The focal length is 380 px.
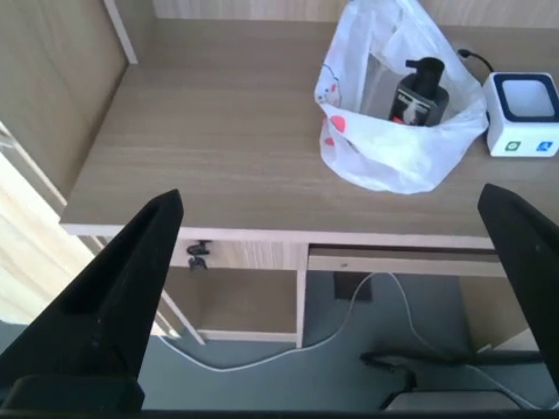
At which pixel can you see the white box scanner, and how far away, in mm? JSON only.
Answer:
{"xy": [524, 111], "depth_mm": 512}

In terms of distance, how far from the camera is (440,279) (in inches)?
46.60

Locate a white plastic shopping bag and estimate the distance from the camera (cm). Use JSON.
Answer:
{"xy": [387, 128], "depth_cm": 44.8}

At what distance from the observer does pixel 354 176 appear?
0.47 metres

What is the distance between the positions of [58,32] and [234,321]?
75.5 centimetres

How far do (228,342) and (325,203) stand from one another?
743 millimetres

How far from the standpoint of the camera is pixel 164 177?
0.53 meters

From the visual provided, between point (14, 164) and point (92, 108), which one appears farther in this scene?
point (92, 108)

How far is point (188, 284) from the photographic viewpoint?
0.92 m

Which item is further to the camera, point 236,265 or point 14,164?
point 236,265

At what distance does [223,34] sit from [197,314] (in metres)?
0.66

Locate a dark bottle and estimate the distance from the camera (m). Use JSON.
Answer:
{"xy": [419, 97], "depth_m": 0.472}

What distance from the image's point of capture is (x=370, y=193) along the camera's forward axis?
0.51 metres

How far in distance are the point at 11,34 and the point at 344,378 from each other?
99.9 centimetres

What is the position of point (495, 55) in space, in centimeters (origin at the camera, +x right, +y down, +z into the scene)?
(38.6, -27.6, 68.2)

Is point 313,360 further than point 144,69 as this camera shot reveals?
Yes

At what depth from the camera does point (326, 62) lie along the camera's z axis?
538mm

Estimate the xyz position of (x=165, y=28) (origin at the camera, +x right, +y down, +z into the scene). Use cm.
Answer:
(-21.3, -33.9, 73.5)

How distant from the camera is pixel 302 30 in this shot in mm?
727

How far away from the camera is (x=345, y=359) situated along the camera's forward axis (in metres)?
1.06
